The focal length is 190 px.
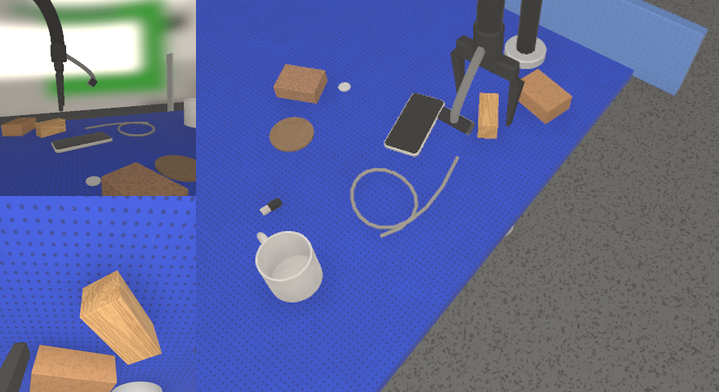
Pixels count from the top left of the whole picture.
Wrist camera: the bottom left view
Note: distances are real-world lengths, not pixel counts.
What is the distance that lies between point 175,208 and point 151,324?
0.373 ft

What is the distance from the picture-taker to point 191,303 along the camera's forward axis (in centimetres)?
19.0

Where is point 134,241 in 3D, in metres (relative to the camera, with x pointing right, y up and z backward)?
(0.030, 0.042, -0.147)

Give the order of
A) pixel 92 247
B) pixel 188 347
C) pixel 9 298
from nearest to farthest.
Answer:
1. pixel 92 247
2. pixel 9 298
3. pixel 188 347

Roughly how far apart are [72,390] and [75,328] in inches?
3.22

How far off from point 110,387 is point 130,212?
0.645ft

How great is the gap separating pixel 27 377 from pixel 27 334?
0.348 feet

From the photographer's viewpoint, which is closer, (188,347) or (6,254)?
(6,254)

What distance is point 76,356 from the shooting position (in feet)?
0.766

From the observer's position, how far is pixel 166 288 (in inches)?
7.00

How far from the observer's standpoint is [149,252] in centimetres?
15.4

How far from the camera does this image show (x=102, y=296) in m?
0.149

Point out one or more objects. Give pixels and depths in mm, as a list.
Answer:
- block (119, 319): 147 mm
- box (72, 371): 217 mm

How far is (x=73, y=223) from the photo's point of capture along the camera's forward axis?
0.139 m

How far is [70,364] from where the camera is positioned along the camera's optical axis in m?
0.223

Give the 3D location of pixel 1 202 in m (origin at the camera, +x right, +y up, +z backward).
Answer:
(-0.067, 0.063, -0.131)

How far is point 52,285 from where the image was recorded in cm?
17.6
